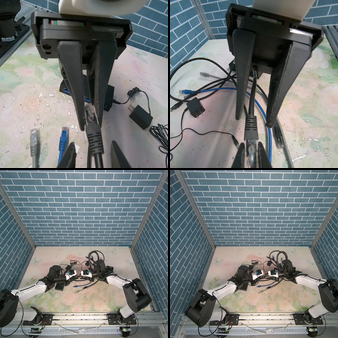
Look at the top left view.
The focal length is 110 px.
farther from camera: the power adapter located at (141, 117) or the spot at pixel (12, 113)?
power adapter located at (141, 117)
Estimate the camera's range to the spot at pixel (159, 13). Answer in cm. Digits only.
53.1
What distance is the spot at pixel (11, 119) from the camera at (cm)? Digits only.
23.7
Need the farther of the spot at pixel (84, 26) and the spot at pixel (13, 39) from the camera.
spot at pixel (13, 39)
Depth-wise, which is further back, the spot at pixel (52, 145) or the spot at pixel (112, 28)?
spot at pixel (52, 145)
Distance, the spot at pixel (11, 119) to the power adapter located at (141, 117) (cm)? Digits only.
29.8
